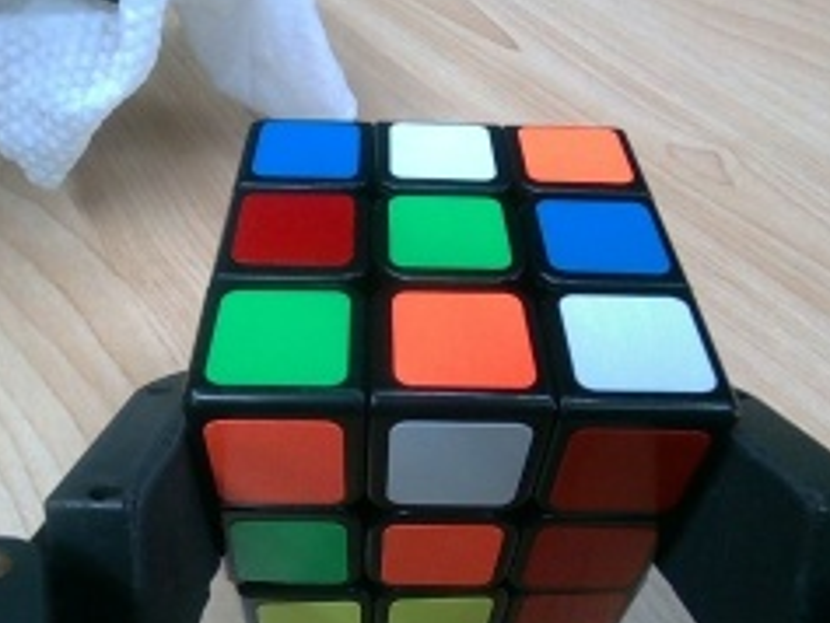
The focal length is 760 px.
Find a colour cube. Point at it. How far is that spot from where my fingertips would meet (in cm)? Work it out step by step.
Where the fingertips would meet: pixel (419, 435), depth ~ 11.2 cm
Colour cube: pixel (460, 404), depth ~ 6.8 cm
Forward = object depth - fingertip depth = 6.8 - 11.2 = -4.4 cm
Right of the fingertips ~ 0.0 cm
Down from the fingertips ~ -0.5 cm
Distance = sqrt(forward**2 + right**2 + down**2) = sqrt((-4.4)**2 + 0.0**2 + (-0.5)**2) = 4.4 cm
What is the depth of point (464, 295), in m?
0.076
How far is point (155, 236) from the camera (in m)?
0.202
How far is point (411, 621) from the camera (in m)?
0.099
